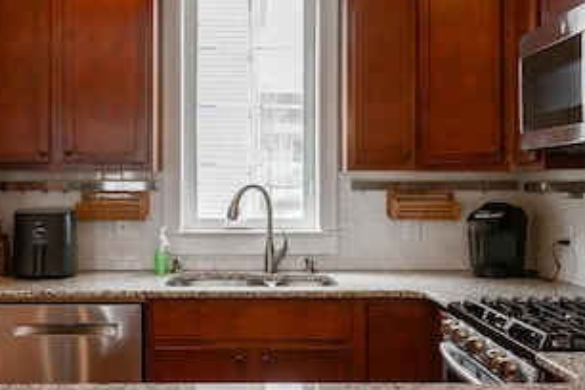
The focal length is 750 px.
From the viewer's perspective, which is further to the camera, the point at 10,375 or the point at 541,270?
the point at 541,270

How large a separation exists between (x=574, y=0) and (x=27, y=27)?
7.41ft

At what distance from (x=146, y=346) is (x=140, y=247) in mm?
729

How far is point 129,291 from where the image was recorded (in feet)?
9.79

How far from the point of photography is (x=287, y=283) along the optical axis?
3.35 meters

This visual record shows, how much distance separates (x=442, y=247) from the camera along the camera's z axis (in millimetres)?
3651

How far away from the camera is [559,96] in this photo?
247 cm

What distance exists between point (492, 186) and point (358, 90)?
850 mm

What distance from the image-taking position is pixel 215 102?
368 cm

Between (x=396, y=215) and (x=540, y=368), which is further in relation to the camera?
(x=396, y=215)

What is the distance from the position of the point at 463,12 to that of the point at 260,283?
149 centimetres

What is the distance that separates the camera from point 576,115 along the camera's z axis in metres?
2.34

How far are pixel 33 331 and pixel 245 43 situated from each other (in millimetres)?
1688

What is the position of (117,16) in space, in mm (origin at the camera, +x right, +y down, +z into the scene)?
(-780, -797, 3290)

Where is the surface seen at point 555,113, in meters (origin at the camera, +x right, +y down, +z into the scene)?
(0.88, -0.27, 2.51)

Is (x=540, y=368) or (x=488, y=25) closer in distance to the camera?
(x=540, y=368)

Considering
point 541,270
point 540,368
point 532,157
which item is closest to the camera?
point 540,368

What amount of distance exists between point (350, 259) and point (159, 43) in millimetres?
1382

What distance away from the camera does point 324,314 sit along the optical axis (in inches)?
119

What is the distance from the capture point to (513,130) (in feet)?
9.96

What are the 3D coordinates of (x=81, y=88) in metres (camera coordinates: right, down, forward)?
(-0.94, -0.47, 3.29)

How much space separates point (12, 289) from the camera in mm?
3014

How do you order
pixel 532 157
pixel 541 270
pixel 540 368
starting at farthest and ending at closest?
pixel 541 270
pixel 532 157
pixel 540 368
